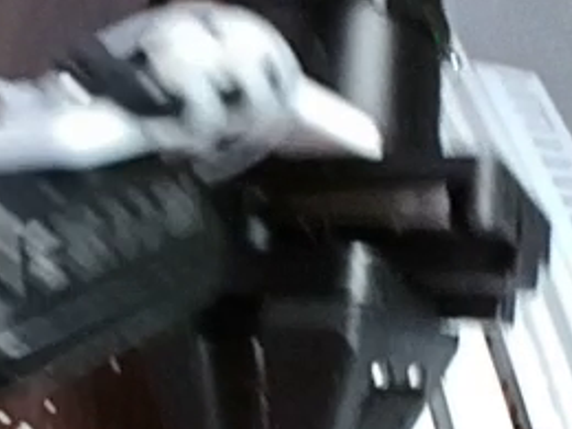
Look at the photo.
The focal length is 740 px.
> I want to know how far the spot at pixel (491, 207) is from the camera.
12.4 centimetres
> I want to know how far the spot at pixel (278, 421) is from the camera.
13.6 centimetres
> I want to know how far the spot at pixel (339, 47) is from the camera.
15.2 centimetres
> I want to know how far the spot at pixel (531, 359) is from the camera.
24.2 centimetres
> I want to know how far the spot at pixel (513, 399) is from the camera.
23.2 centimetres
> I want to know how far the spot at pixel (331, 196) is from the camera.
13.8 centimetres
